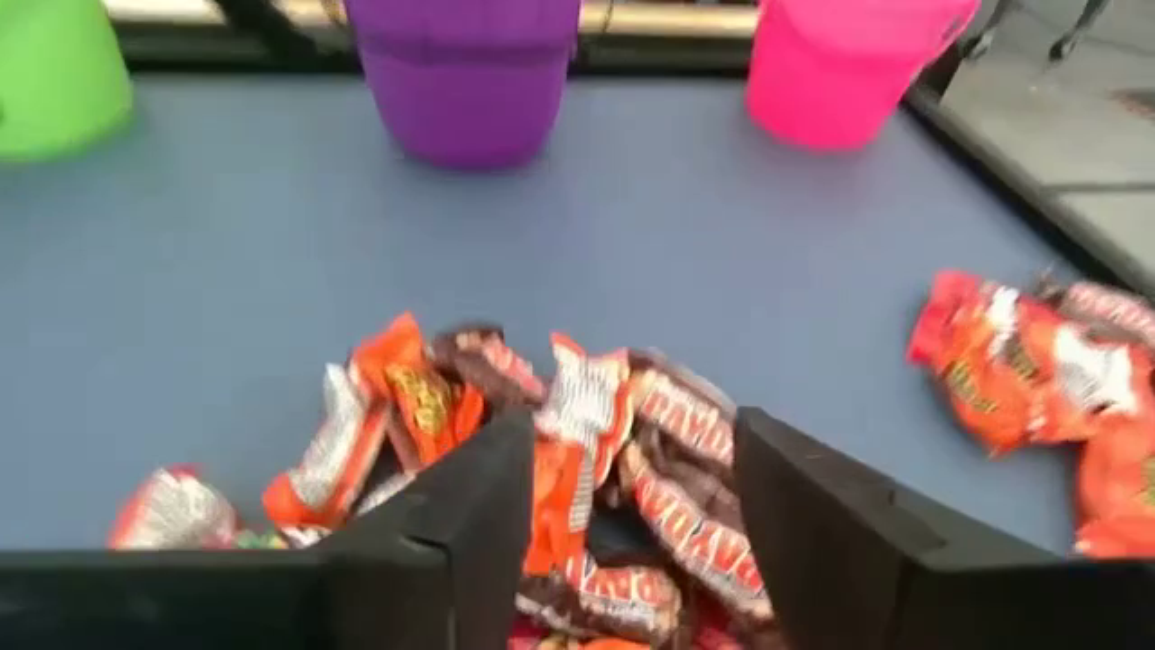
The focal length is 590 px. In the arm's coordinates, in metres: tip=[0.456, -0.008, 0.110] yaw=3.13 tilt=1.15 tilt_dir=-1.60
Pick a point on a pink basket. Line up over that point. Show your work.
Pink basket: at (843, 51)
Where the gripper would land: (600, 614)
Offset right in the image ≈ 0.163 m
Offset up in the image ≈ 0.339 m
Image right, in the arm's axes = (cos(yaw), sin(yaw)) = (cos(3.13), sin(3.13)) = (-1.000, 0.012)
Image up, in the arm's axes = (-sin(yaw), cos(yaw)) = (-0.012, -1.000)
Move = offset right × image right + offset up × image up = 0.163 × (-1.000, 0.012) + 0.339 × (-0.012, -1.000) = (-0.167, -0.337) m
Target = tip + move = (0.456, -0.008) + (-0.167, -0.337) = (0.289, -0.345) m
Length of the move = √((-0.167)² + (-0.337)²) = 0.376 m
Lined up before moving (within 0.02 m)? 0.376 ≥ 0.02, so no
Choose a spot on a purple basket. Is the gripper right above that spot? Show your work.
Purple basket: at (462, 56)
Where the gripper would land: (600, 614)
Offset right in the image ≈ -0.073 m
Offset up in the image ≈ 0.248 m
Image right, in the arm's axes = (cos(yaw), sin(yaw)) = (cos(3.13), sin(3.13)) = (-1.000, 0.012)
Image up, in the arm's axes = (-sin(yaw), cos(yaw)) = (-0.012, -1.000)
Move = offset right × image right + offset up × image up = -0.073 × (-1.000, 0.012) + 0.248 × (-0.012, -1.000) = (0.070, -0.249) m
Target = tip + move = (0.456, -0.008) + (0.070, -0.249) = (0.526, -0.257) m
Length of the move = √(0.070² + (-0.249)²) = 0.259 m
Lined up (within 0.02 m)? 0.259 ≥ 0.02, so no
